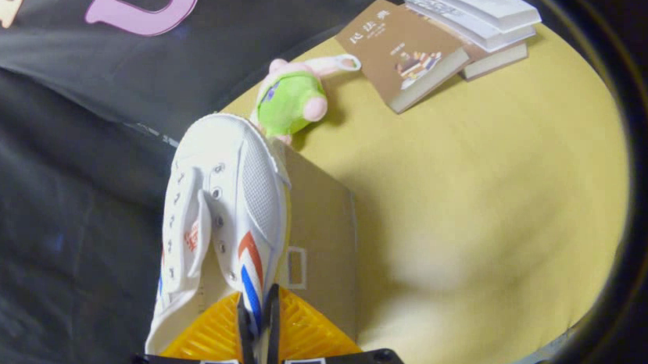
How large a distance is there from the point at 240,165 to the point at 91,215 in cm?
71.4

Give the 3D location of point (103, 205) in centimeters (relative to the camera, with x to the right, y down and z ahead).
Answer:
(-63.7, 7.5, 54.6)

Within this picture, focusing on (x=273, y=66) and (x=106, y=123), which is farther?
(x=106, y=123)

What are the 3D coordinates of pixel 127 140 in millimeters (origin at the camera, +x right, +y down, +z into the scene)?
(-691, -185, 717)

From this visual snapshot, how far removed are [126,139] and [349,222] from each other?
859mm

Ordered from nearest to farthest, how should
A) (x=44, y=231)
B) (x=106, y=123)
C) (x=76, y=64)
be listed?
(x=44, y=231) < (x=76, y=64) < (x=106, y=123)

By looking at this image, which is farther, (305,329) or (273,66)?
(273,66)

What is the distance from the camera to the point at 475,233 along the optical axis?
0.269m

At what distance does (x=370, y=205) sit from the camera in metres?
0.365

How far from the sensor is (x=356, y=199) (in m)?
0.380

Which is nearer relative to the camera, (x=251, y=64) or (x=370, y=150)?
(x=370, y=150)

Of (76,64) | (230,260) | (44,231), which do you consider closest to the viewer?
(230,260)

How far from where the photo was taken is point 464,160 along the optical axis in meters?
0.307

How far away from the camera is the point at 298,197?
0.238 metres

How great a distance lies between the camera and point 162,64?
0.618 meters

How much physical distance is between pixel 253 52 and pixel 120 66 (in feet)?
1.470

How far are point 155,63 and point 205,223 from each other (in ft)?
2.644

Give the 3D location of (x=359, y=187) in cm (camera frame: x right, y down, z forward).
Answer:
(5.4, 0.8, 38.5)

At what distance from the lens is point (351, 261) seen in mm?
319

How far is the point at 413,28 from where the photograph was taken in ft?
1.120

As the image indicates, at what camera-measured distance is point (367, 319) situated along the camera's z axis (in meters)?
0.295

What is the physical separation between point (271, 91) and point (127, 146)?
0.678 meters

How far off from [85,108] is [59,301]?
0.765 meters
